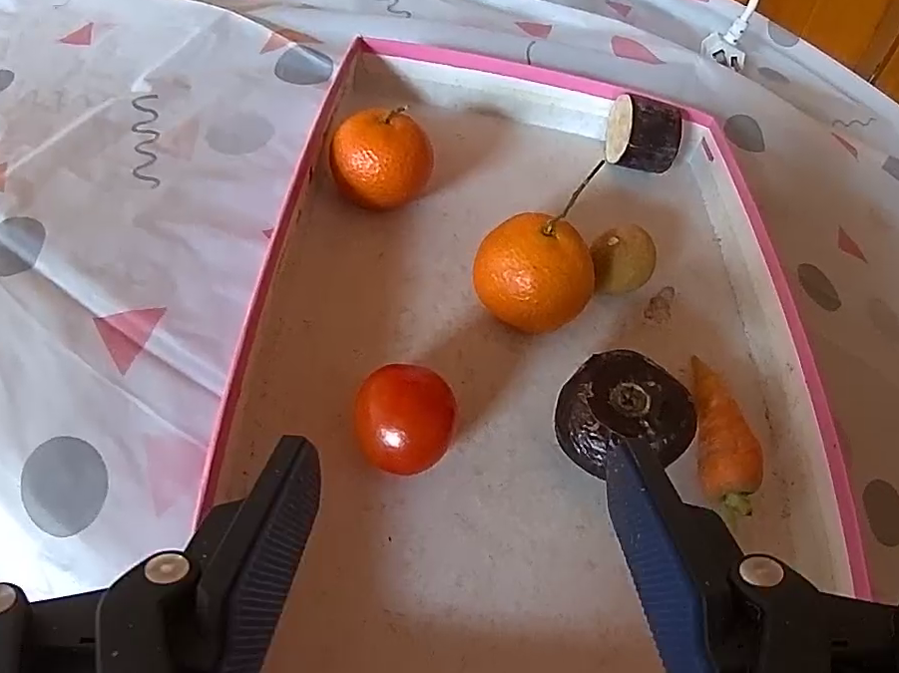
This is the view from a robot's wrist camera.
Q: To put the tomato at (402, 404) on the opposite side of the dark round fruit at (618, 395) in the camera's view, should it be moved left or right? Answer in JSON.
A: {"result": "right"}
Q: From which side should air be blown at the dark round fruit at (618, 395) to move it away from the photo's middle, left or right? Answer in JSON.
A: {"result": "left"}
